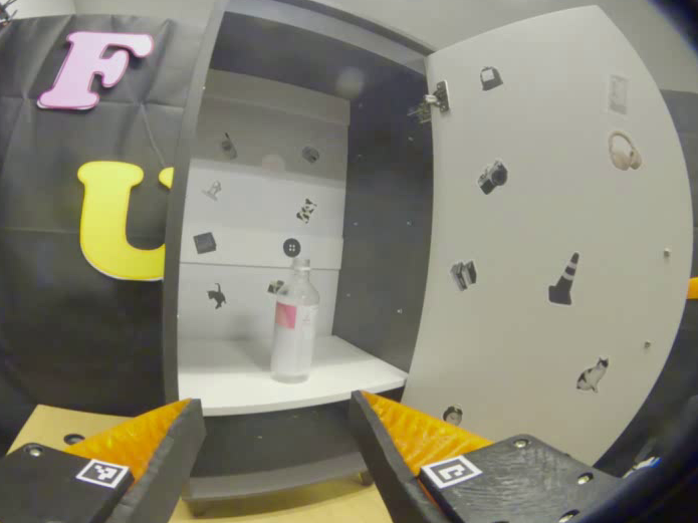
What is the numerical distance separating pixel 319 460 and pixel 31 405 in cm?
78.3

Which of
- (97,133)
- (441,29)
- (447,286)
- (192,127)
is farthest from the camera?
(441,29)

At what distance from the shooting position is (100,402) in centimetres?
58.5

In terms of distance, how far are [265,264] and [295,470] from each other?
1.531 ft

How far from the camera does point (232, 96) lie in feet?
1.850

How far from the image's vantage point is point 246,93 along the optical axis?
58.0 cm

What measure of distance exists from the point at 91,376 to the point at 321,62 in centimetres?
98.4

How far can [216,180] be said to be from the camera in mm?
568

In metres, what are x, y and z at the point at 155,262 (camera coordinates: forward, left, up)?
(0.648, 0.447, -0.009)

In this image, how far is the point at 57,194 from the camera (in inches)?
20.03

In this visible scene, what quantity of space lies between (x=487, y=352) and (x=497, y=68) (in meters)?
0.454

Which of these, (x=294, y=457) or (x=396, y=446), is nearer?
(x=396, y=446)

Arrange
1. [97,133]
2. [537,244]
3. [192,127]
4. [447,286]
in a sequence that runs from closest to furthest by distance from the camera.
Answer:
[192,127] → [537,244] → [447,286] → [97,133]

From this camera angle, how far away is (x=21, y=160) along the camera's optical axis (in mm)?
431

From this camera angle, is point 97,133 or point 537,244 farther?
point 97,133

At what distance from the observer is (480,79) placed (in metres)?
0.393

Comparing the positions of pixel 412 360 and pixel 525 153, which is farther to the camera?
pixel 412 360

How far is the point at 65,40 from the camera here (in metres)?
0.435

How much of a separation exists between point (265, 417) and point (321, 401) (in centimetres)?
29.4

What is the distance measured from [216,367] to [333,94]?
2.333ft

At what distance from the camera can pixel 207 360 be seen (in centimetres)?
48.1

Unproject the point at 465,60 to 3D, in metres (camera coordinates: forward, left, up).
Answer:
(0.406, -0.217, 0.359)

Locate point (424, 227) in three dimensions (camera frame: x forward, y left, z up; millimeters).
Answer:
(518, -126, 61)
